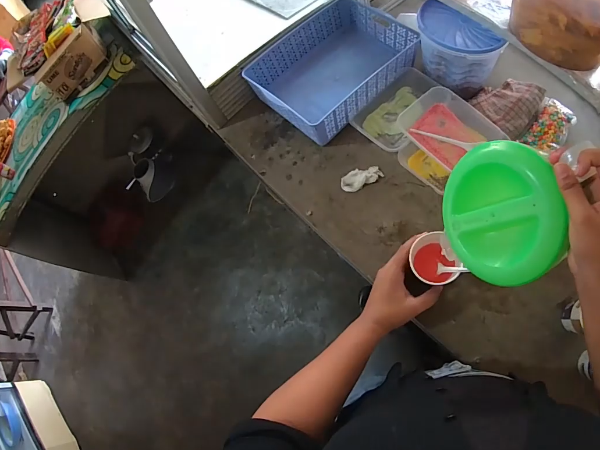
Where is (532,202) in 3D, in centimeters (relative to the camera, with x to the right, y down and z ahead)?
(21.8, -2.4, 28.8)

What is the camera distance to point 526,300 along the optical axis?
0.491m

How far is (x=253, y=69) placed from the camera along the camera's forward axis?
2.169 ft

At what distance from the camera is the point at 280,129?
2.275 feet

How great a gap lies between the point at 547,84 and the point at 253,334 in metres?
1.478

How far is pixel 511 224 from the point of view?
314mm

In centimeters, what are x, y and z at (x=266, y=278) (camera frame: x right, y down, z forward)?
(-15.5, 24.1, 162.4)

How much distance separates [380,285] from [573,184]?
30.9cm

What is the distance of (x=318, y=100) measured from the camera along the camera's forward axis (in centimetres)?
70.3

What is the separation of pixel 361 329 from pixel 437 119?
1.218ft

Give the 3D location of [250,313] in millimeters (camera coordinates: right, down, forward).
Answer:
(-240, 401, 1619)

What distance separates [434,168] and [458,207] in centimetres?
24.2

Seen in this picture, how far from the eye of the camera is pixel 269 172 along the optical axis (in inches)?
26.32

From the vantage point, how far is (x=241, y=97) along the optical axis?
708mm

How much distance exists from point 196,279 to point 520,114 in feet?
5.334

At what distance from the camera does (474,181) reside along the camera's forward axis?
0.349m

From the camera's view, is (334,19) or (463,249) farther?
(334,19)

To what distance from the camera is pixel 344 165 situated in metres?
0.638

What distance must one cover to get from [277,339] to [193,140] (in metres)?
1.206
